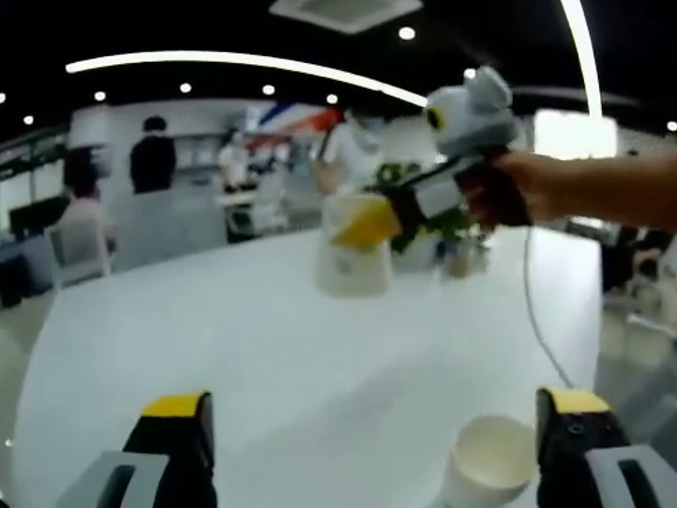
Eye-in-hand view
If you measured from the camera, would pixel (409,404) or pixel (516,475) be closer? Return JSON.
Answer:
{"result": "pixel (516,475)"}
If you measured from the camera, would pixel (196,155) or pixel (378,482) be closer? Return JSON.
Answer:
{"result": "pixel (378,482)"}
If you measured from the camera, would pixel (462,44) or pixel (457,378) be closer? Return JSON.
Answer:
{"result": "pixel (457,378)"}
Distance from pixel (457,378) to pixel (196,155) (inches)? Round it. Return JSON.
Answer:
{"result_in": 203}
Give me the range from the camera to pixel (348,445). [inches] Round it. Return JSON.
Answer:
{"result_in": 11}
